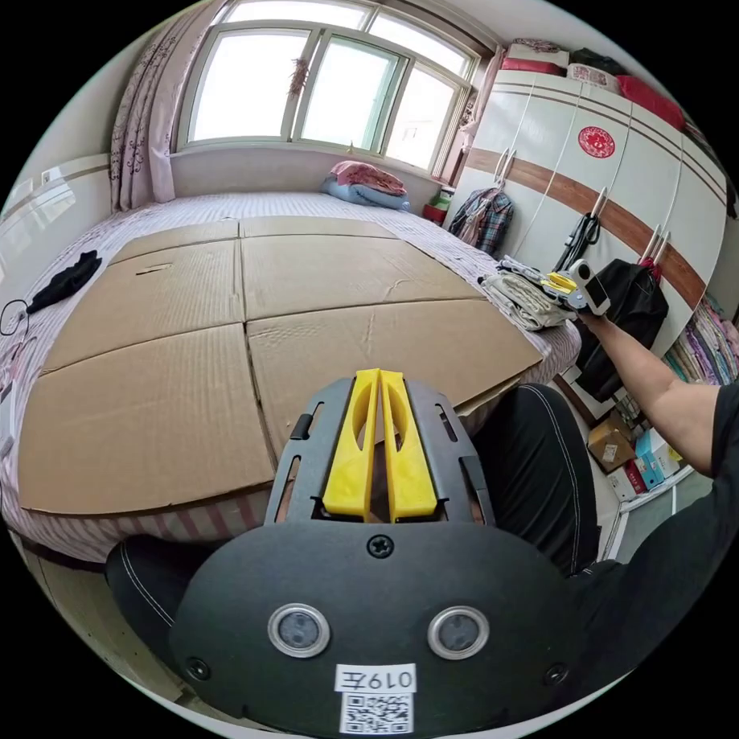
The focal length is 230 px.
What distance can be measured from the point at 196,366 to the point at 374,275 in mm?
649

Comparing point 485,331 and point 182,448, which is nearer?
point 182,448

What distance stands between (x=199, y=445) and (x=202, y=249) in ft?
2.874

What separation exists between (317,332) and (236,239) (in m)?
0.782

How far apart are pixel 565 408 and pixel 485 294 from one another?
29.01 inches

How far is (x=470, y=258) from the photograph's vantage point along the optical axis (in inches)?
61.26

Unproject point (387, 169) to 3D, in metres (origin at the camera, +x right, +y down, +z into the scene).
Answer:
(0.264, -2.979, 2.586)

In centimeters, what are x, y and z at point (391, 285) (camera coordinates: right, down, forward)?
(7.6, -29.4, 76.3)

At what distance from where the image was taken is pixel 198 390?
336mm

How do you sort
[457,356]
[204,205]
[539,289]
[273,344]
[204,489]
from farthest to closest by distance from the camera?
[204,205] > [539,289] > [457,356] > [273,344] > [204,489]

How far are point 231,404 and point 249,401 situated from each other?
3.3cm

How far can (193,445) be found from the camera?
0.274 m

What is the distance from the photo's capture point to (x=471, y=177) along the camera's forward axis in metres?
2.524

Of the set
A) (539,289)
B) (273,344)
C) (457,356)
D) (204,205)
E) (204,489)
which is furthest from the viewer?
(204,205)

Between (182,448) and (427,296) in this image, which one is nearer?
(182,448)

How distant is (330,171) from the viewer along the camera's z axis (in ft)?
7.684

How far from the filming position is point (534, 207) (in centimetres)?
195.2

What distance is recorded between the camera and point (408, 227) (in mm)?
1820

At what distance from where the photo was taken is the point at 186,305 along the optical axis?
0.474 m

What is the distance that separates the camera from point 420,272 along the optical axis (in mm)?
936

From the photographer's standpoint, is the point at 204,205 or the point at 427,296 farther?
the point at 204,205

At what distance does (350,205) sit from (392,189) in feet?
2.378

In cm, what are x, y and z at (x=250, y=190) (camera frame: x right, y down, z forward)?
(-149.9, -223.4, 207.8)
